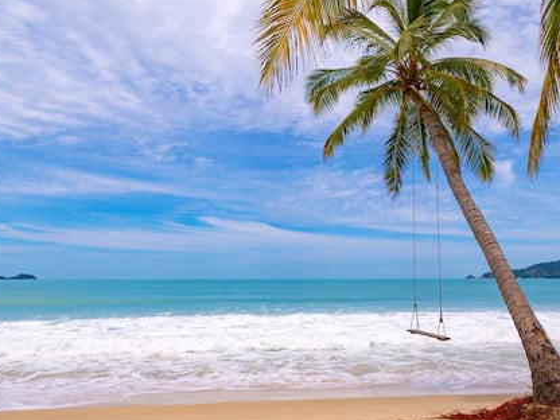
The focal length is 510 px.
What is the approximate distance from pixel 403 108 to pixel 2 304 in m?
36.3

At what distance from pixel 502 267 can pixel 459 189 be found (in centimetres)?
159

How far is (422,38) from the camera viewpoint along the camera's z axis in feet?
32.4

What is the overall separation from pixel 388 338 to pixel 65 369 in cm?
1013

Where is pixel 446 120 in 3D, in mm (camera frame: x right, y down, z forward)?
(3584, -1929, 10795)

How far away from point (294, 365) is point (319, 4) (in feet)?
30.2

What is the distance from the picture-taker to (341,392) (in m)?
9.51

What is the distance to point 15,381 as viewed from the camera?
11.3 meters

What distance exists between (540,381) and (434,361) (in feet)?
20.4

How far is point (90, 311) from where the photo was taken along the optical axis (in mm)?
31799

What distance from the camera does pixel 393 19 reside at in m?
10.9

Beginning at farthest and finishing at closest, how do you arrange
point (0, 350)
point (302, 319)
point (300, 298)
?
1. point (300, 298)
2. point (302, 319)
3. point (0, 350)

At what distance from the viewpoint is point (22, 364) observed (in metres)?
13.5

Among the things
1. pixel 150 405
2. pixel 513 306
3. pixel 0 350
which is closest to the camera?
pixel 513 306

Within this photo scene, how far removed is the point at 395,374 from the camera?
11.1 meters

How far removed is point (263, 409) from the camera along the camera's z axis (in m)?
8.30

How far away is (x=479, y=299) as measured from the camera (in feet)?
135

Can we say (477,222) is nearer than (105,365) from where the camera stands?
Yes

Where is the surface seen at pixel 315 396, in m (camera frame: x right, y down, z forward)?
(0.66, 3.40, 9.20)

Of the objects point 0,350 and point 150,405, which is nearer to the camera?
point 150,405

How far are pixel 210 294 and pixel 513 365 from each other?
141 ft

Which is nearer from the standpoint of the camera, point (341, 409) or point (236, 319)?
point (341, 409)

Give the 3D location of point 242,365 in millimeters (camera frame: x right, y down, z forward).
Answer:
(-901, 3884, 12821)
